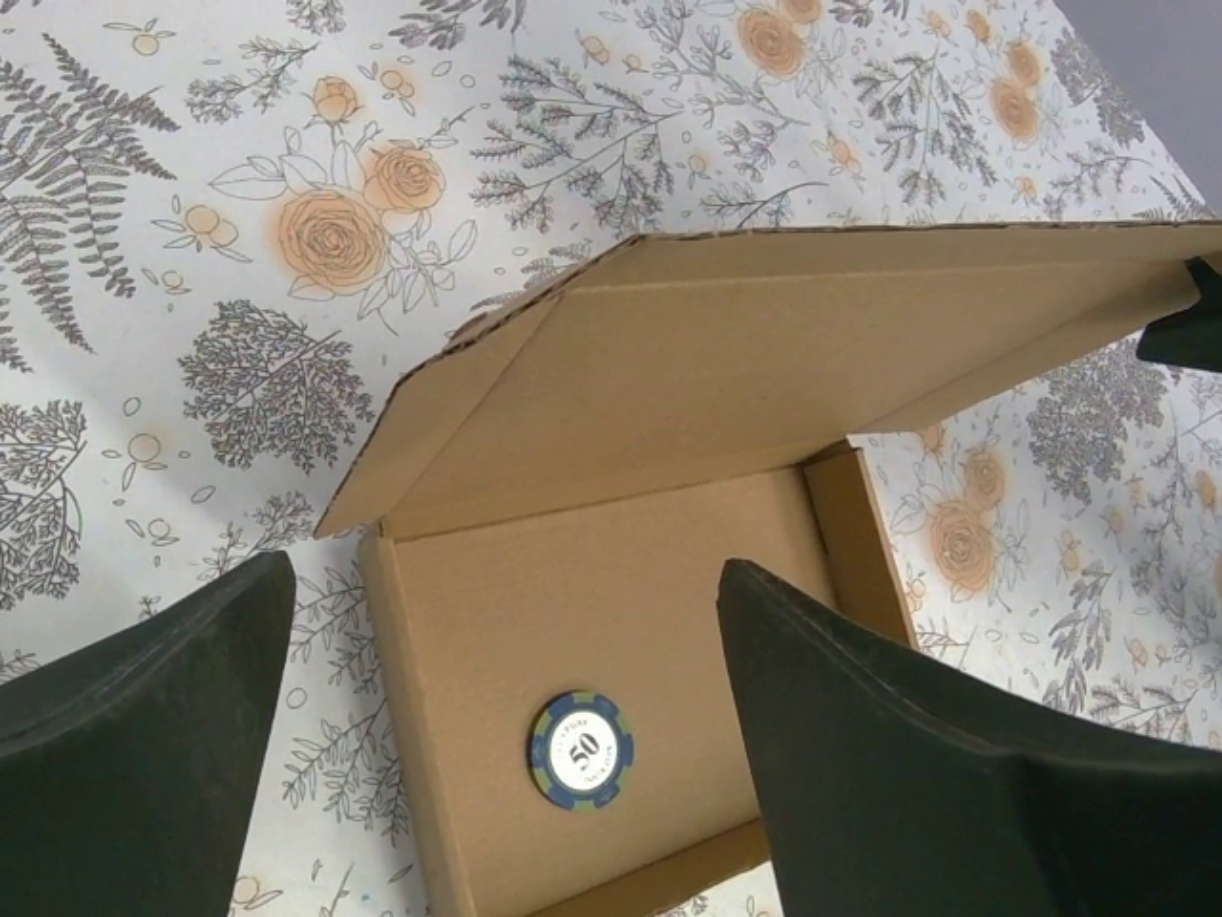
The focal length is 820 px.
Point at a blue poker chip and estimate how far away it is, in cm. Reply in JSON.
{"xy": [581, 740], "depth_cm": 28.7}
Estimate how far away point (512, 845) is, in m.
0.271
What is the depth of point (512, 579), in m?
0.292
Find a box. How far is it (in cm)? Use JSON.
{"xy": [604, 449], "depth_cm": 24.0}
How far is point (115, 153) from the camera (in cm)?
27.0
